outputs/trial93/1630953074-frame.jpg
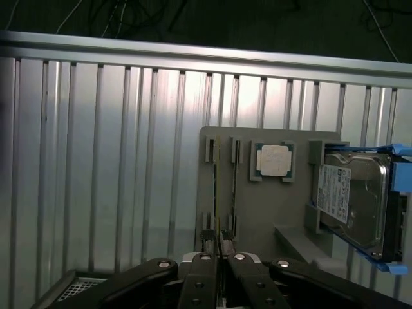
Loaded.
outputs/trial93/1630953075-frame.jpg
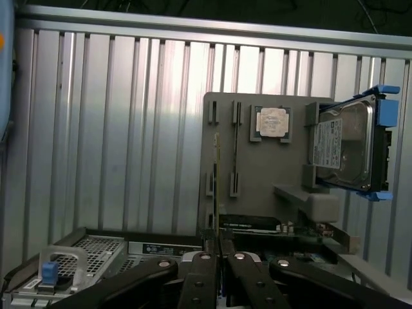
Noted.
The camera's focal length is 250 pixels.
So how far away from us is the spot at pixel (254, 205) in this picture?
15.5in
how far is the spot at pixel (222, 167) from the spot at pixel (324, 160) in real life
5.7in
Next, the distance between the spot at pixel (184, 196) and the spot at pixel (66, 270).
7.3in
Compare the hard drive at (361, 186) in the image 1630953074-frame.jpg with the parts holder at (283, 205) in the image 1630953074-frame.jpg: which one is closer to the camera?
the hard drive
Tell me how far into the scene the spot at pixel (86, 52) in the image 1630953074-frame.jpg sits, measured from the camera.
14.4in
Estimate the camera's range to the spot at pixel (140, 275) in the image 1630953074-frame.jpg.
3.5in
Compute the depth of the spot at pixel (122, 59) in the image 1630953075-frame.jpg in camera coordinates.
15.8in
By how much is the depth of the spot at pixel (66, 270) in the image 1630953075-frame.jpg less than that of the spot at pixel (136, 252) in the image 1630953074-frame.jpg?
3.7in
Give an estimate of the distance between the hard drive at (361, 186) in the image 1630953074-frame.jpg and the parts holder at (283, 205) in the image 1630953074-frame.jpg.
5.1in
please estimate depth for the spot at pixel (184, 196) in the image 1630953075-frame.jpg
15.9in
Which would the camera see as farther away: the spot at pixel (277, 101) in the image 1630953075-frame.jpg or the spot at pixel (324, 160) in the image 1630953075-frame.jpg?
the spot at pixel (277, 101) in the image 1630953075-frame.jpg
